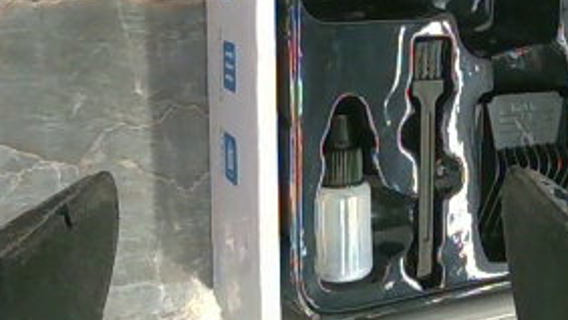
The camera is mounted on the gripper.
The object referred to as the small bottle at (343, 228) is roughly 5 cm long.
